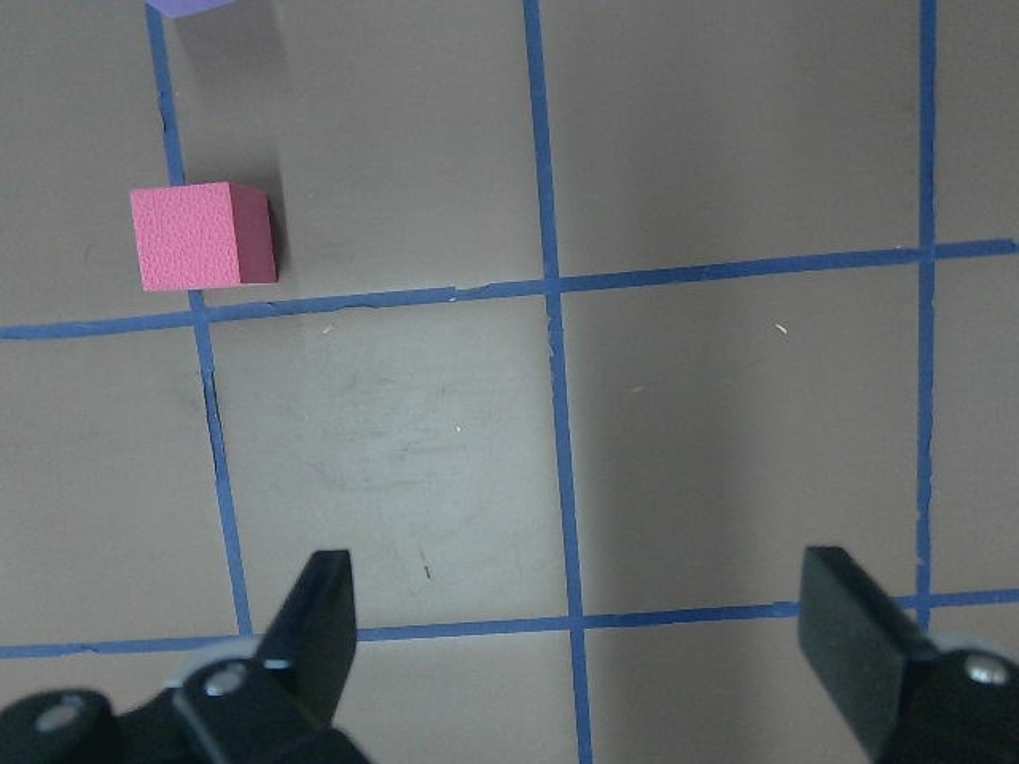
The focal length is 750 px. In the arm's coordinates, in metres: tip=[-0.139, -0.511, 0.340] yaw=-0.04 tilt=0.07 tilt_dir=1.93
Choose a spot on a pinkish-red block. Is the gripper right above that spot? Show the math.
Pinkish-red block: pixel (203, 234)
Where the gripper would land: (565, 363)
Gap right in the image ≈ -0.213 m
Gap up in the image ≈ 0.087 m
Image right, in the arm's axes = (cos(yaw), sin(yaw)) = (cos(-0.04), sin(-0.04)) = (0.999, -0.040)
Image up, in the arm's axes = (-sin(yaw), cos(yaw)) = (0.040, 0.999)
Move = gap right × image right + gap up × image up = -0.213 × (0.999, -0.040) + 0.087 × (0.040, 0.999) = (-0.209, 0.095) m
Target = tip + move = (-0.139, -0.511) + (-0.209, 0.095) = (-0.348, -0.416) m
Length of the move = √((-0.209)² + 0.095²) = 0.230 m
Lined up (within 0.02 m)? 0.230 ≥ 0.02, so no
